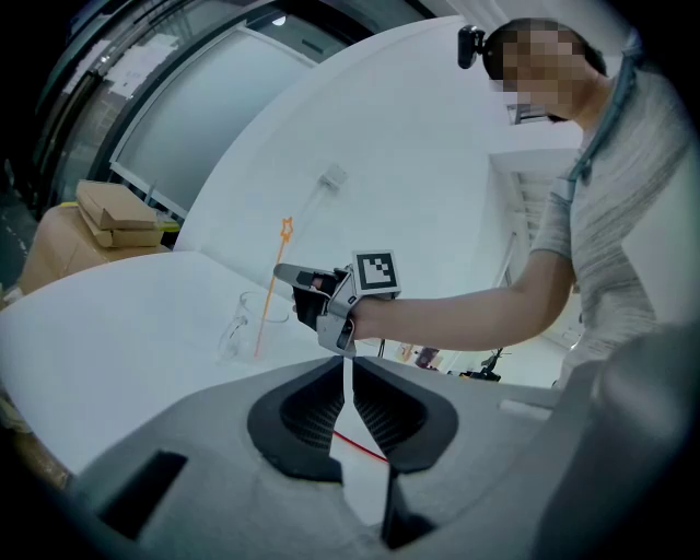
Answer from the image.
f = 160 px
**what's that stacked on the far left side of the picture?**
those are brown cardboard boxes.

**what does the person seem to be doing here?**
putting an orange stirrer in a glass cup, or taking it out

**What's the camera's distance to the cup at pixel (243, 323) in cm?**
19.6

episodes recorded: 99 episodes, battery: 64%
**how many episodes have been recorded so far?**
99 episodes have been recorded so far.

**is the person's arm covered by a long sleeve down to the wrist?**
no, the forearm is bare

